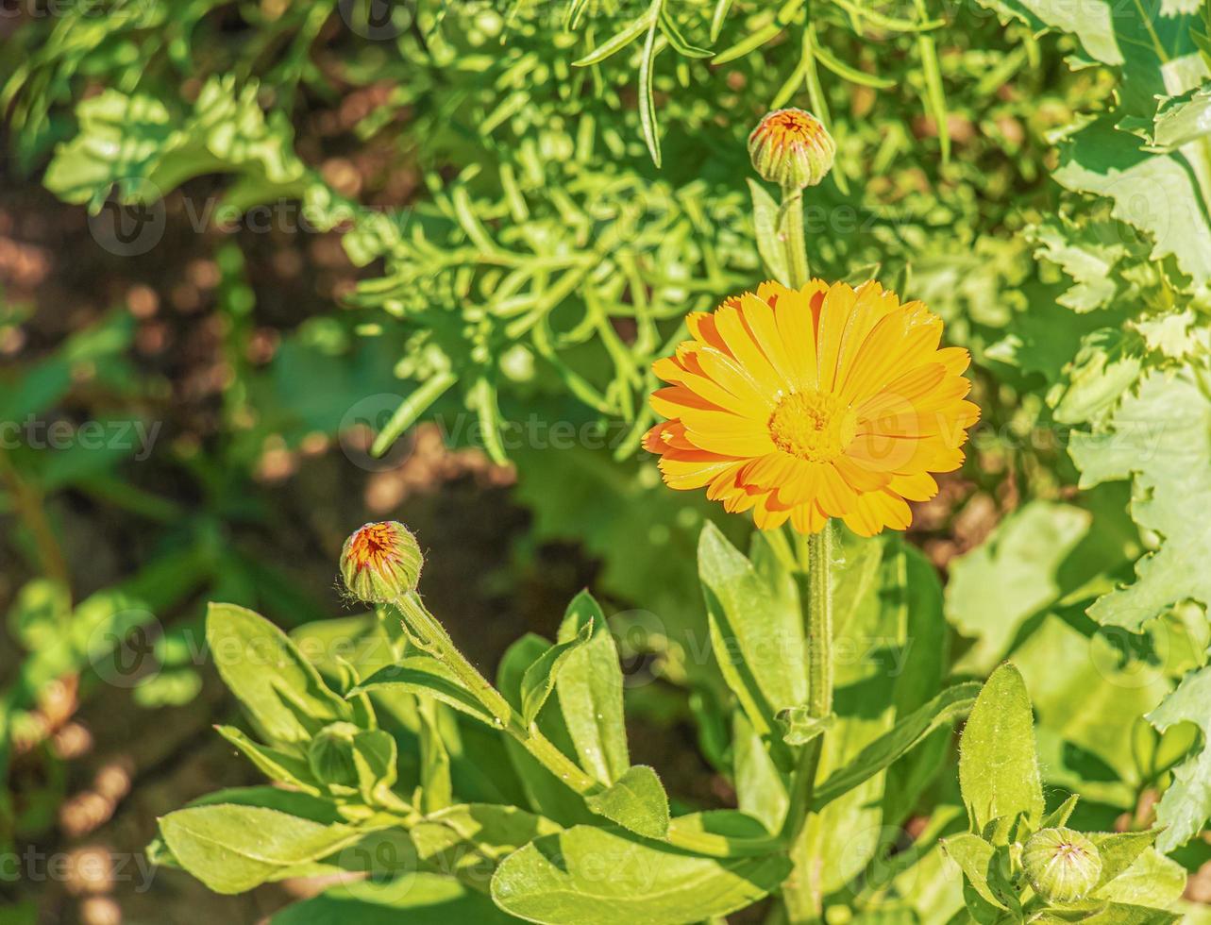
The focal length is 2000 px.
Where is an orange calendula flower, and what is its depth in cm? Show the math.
Pixel: (814, 406)
Endpoints: (657, 408), (971, 403)
Span in pixels = sqrt((971 - 657)**2 + (408 - 403)**2) = 314 px
Actual span ~ 5.1 cm
Depth = focal length * actual span / span in pixels = 2000 * 5.1 / 314 = 32.5 cm
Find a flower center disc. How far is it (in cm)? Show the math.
Pixel: (812, 427)
Endpoints: (769, 422), (852, 430)
Span in pixels = sqrt((852 - 769)**2 + (430 - 422)**2) = 83 px
Actual span ~ 1.4 cm
Depth = focal length * actual span / span in pixels = 2000 * 1.4 / 83 = 33.7 cm
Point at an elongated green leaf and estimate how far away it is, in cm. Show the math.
Pixel: (751, 632)
Endpoints: (710, 523), (775, 731)
Span in pixels = sqrt((775 - 710)**2 + (731 - 523)**2) = 218 px
Actual span ~ 4.0 cm
Depth = focal length * actual span / span in pixels = 2000 * 4.0 / 218 = 36.7 cm
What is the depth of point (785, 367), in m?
0.34
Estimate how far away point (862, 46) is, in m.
0.45
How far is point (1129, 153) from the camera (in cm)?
37.3
